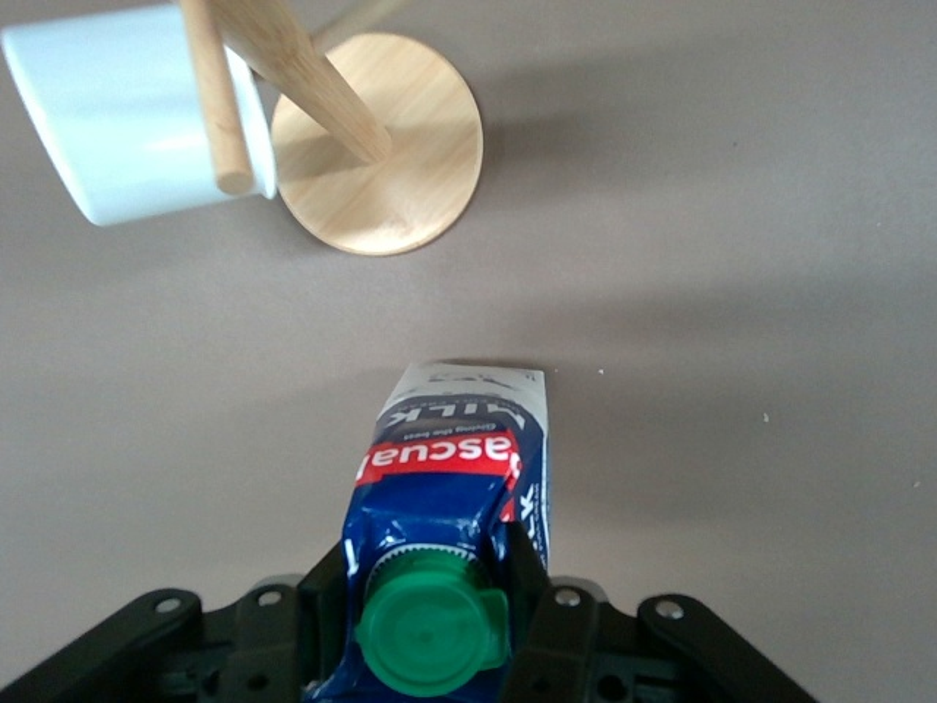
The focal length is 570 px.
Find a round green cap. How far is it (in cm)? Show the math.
Pixel: (431, 630)
Edge pixels: (360, 623), (507, 623)
Span in the image = 507 - 360 = 147 px
Real span ≈ 3.3 cm
Depth = focal length · real span / span in the image = 570 · 3.3 / 147 = 12.8 cm
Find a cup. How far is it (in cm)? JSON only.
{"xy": [106, 81], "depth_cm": 18.0}
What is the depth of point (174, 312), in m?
0.361
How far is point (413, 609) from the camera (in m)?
0.128
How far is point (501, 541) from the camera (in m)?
0.140
